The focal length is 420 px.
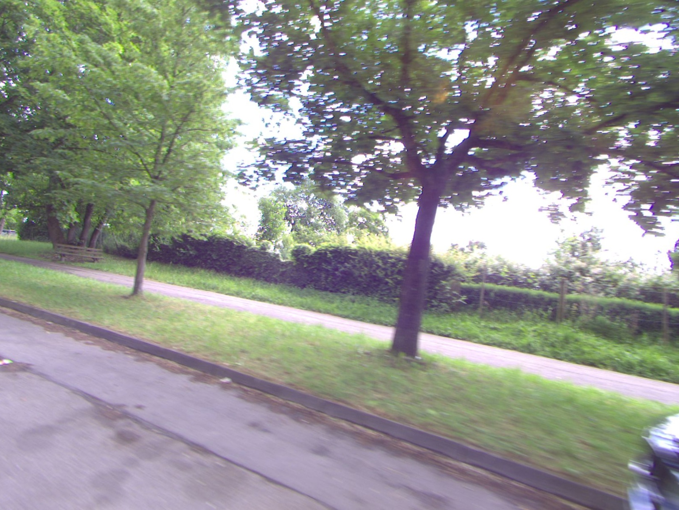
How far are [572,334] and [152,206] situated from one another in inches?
439

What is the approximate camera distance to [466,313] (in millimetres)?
13539

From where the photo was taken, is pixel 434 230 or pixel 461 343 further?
pixel 461 343

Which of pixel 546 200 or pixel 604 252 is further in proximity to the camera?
pixel 604 252

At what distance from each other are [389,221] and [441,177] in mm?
2126

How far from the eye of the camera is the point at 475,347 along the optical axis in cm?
1096

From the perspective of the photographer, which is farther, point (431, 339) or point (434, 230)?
point (431, 339)

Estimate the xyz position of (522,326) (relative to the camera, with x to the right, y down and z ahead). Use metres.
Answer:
(5.39, 2.01, 12.13)

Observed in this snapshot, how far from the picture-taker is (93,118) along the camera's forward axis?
9.06 meters

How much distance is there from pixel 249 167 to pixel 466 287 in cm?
937

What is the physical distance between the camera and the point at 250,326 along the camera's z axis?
800cm

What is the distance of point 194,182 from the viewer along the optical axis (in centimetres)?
859

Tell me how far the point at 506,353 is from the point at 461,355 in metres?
2.13

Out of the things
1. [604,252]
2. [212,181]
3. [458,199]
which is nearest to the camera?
[458,199]

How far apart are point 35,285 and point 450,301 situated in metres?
11.3

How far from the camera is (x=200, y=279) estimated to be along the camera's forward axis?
18297mm

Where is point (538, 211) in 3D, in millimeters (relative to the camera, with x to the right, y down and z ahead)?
(4191, -881, 8726)

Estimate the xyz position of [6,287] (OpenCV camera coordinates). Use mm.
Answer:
(-6929, 648, 8893)

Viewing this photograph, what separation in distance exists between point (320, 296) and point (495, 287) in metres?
6.37

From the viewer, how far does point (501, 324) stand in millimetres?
12612

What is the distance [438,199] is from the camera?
6.47 metres

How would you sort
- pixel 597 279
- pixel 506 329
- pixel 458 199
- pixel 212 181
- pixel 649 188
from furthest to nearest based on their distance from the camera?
pixel 597 279 > pixel 506 329 > pixel 212 181 > pixel 458 199 > pixel 649 188

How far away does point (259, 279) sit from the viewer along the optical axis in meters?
19.2
